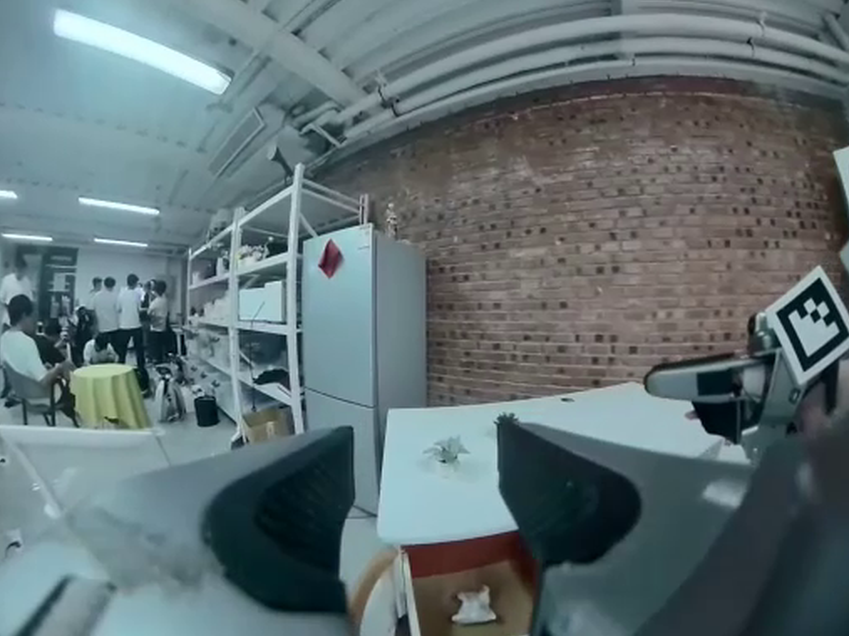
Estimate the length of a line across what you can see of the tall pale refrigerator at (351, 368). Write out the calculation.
Physical span: about 67.8 cm
Endpoints: (303, 370), (425, 367)
Span in the image = sqrt((425 - 303)^2 + (370 - 367)^2) = 122 px
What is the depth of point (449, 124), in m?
1.508
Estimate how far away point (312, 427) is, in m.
1.249
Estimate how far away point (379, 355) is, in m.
1.107
